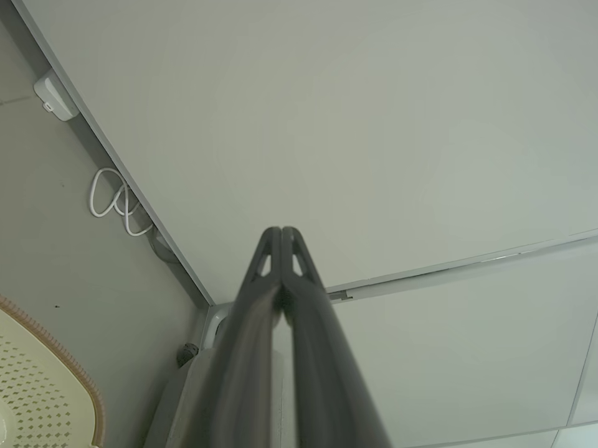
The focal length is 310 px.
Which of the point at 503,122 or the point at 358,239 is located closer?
the point at 503,122

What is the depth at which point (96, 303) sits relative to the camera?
633 millimetres

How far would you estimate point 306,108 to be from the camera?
2.094 feet

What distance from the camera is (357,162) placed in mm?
706

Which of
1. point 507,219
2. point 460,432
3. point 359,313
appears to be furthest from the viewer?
point 460,432

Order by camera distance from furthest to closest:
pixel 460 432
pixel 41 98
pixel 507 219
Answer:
pixel 460 432 > pixel 507 219 > pixel 41 98

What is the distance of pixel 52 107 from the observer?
0.62 metres

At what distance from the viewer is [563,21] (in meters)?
0.54

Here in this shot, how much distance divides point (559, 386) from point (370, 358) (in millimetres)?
783

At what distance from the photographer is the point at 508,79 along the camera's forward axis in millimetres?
602

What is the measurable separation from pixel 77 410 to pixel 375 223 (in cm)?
69.5

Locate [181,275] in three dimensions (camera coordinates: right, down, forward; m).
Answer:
(-0.374, 0.166, 0.964)

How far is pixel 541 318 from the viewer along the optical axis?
0.98 meters

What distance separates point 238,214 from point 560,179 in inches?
31.17

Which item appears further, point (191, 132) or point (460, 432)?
point (460, 432)

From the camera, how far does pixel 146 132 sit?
0.66 meters

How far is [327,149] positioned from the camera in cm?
68.9

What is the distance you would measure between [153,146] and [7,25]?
1.221 ft

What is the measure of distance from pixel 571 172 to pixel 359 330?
28.76 inches

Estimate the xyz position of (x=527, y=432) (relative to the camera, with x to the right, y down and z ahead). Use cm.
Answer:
(105.7, 96.6, 139.7)

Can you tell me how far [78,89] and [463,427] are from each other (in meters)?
1.88

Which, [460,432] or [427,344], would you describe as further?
[460,432]

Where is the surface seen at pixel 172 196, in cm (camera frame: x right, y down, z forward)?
(-31.9, -6.9, 75.8)
